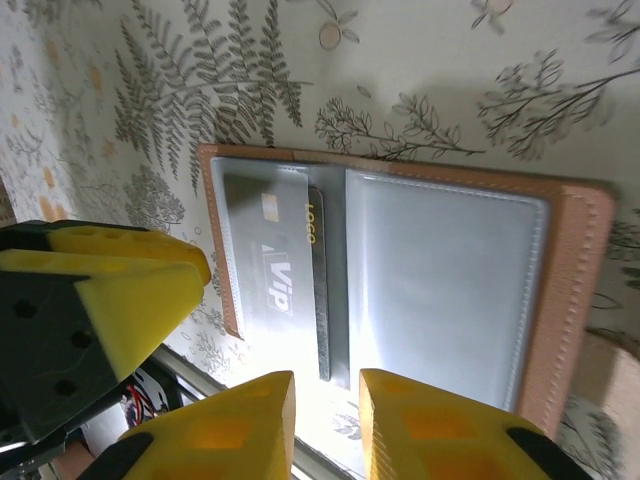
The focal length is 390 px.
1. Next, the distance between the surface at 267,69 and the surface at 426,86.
about 0.065m
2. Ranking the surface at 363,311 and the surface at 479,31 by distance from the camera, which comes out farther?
the surface at 363,311
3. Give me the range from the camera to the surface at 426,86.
about 0.111m
